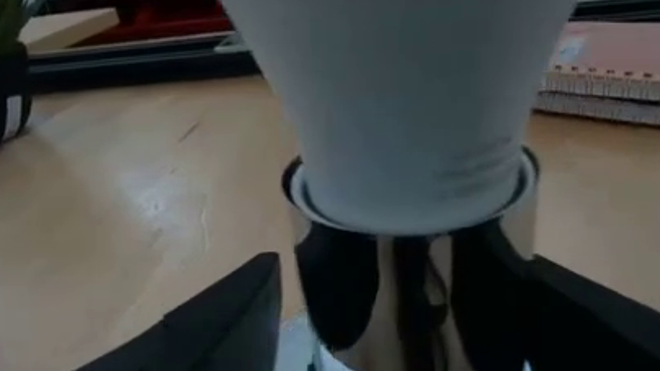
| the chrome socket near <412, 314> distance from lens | 7.7 cm |
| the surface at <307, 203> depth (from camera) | 7.9 cm |
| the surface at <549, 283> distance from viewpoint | 9.0 cm |
